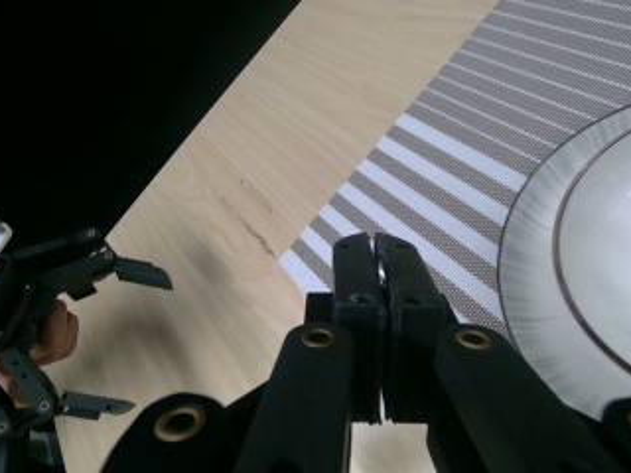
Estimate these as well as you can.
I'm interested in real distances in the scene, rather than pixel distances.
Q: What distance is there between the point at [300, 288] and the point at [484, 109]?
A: around 0.181 m
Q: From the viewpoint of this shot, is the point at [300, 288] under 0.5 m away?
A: yes
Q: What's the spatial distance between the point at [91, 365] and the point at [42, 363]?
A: around 0.088 m
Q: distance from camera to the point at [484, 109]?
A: around 0.292 m
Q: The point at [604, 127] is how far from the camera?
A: around 0.217 m
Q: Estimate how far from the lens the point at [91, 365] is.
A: around 0.408 m
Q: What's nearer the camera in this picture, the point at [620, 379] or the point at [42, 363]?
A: the point at [620, 379]
